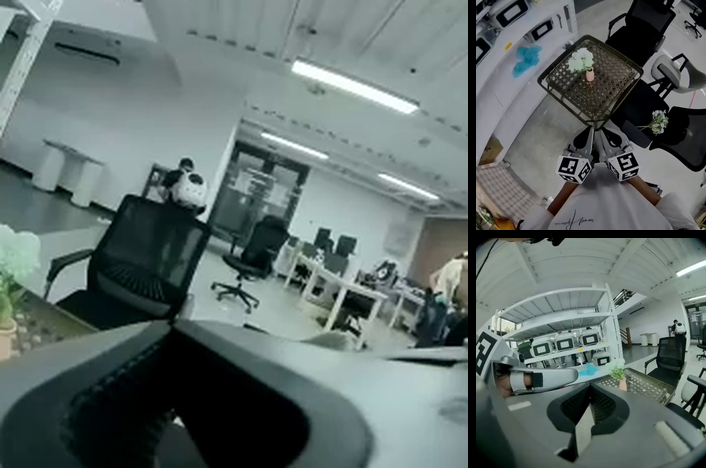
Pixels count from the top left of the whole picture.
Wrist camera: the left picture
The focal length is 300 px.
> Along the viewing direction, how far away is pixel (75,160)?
4.10 m
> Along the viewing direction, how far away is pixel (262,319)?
3.69 m
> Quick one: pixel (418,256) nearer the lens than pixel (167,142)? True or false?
false
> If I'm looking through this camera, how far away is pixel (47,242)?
2.32 m
